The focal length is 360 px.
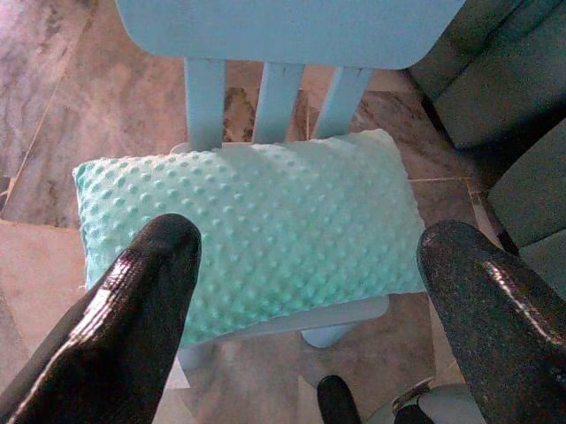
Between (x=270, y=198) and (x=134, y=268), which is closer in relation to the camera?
(x=134, y=268)

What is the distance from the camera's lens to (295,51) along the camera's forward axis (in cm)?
38.0

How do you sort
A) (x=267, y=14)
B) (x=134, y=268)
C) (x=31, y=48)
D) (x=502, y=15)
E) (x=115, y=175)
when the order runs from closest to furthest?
(x=134, y=268) < (x=267, y=14) < (x=115, y=175) < (x=502, y=15) < (x=31, y=48)

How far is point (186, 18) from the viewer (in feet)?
1.078

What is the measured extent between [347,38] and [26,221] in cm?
73.0

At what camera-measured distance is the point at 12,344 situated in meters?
0.650

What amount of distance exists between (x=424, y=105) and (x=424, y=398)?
2.936ft

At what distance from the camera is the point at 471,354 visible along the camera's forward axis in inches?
3.20

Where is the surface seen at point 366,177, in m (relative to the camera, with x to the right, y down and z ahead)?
(0.104, -0.047, 0.454)

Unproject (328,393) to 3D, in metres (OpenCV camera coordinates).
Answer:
(0.086, 0.355, 0.700)

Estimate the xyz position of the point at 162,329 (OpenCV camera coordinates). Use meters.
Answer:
(-0.026, 0.025, 0.076)

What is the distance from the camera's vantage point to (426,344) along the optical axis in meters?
0.799

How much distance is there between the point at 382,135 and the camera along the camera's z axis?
0.521 meters

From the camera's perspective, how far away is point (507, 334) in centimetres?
6.8

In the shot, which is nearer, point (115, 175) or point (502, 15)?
point (115, 175)

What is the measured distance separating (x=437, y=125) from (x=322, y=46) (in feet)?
2.587

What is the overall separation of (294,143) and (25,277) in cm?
60.7

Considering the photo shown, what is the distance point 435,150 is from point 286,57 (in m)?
0.761

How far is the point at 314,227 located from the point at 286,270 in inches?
2.32

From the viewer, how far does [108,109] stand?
86.1 cm

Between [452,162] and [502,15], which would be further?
[452,162]

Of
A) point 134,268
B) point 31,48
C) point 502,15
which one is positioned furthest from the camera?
point 31,48

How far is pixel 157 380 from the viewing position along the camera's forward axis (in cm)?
7.6
